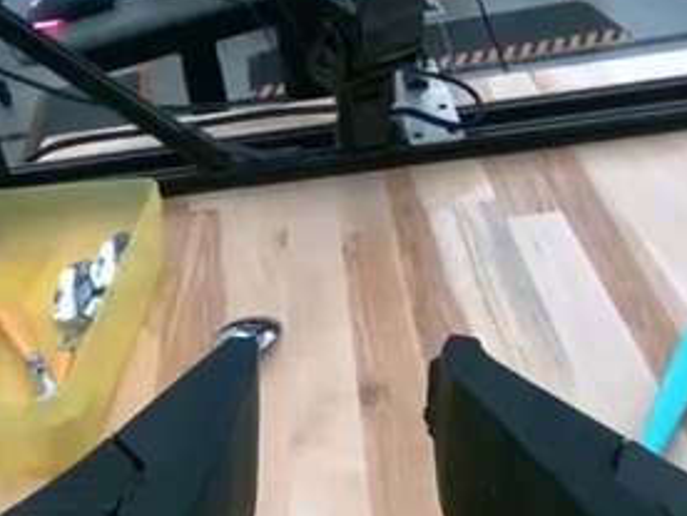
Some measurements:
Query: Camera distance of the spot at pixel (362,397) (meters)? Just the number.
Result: 0.51
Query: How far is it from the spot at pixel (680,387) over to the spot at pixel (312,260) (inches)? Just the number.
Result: 11
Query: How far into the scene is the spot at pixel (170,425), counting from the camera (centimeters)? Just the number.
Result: 8
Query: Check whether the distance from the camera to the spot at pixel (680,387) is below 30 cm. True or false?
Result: False.
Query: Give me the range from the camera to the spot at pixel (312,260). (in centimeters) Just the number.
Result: 64
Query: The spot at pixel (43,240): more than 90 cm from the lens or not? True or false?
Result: False.
